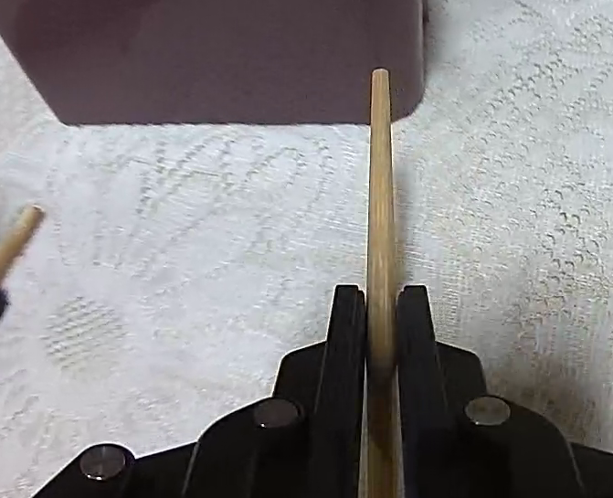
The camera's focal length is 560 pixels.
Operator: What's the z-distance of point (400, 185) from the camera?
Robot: That's 19.4 cm.
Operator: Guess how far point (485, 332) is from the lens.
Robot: Roughly 16.2 cm.
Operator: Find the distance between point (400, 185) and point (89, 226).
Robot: They're about 12.4 cm apart.
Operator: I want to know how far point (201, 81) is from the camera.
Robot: Depth: 20.6 cm.
